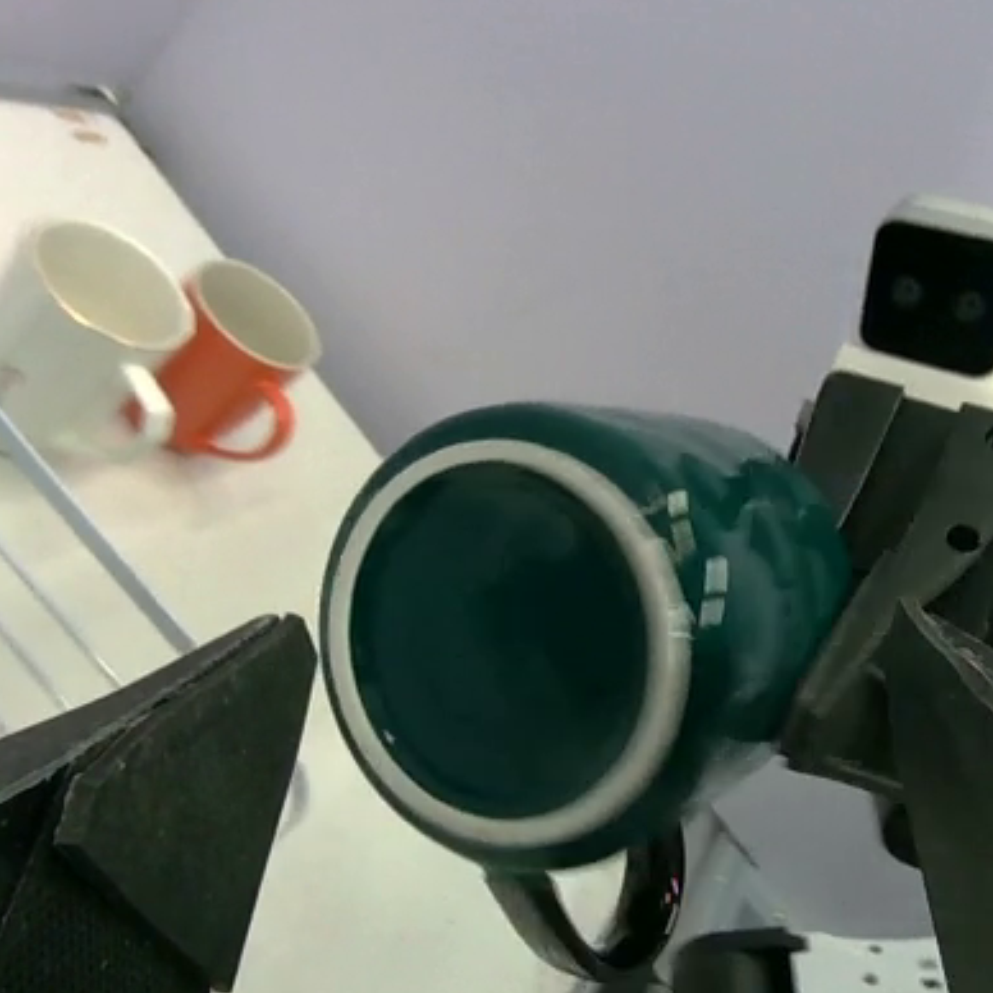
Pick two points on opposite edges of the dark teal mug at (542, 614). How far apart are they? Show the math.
True size ≈ 8.4 cm
Edge pixels: (347, 517), (777, 732)
Size in pixels = √((777 − 347)² + (732 − 517)²) = 481 px
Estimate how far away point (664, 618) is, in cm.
15.0
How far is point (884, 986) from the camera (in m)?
0.49
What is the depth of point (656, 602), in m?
0.15
